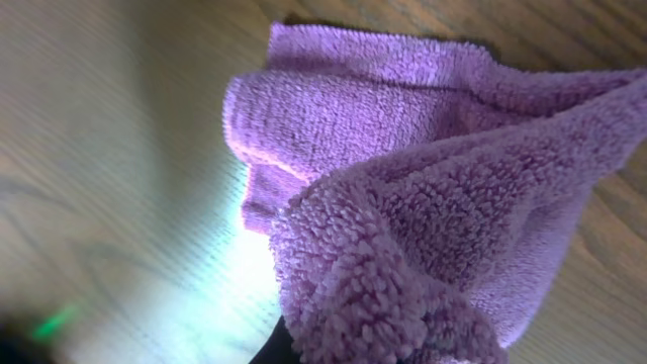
how far away is point (280, 131) from the camera in this shot
Options: 3.6 centimeters | 5.9 centimeters | 9.8 centimeters | 16.1 centimeters
-> 16.1 centimeters
how far away is point (510, 161) from the camera in this shot
Options: 7.2 centimeters | 10.4 centimeters
-> 10.4 centimeters
how far away is point (414, 216) from the camera in this shot
Options: 4.8 centimeters | 36.4 centimeters | 18.6 centimeters | 9.5 centimeters
-> 9.5 centimeters
how far away is point (198, 186) from the camera in this shot
Options: 10.6 centimeters | 83.5 centimeters | 21.1 centimeters | 41.9 centimeters
-> 21.1 centimeters
how far away is point (72, 223) from the camera in this shot
Options: 12.9 centimeters | 25.1 centimeters | 6.6 centimeters
-> 25.1 centimeters
how far away is point (316, 313) from the camera in this shot
Options: 4.9 centimeters | 9.6 centimeters | 6.8 centimeters
-> 6.8 centimeters
What is the depth value of point (153, 189)?
Options: 48.2 centimeters | 22.1 centimeters
-> 22.1 centimeters
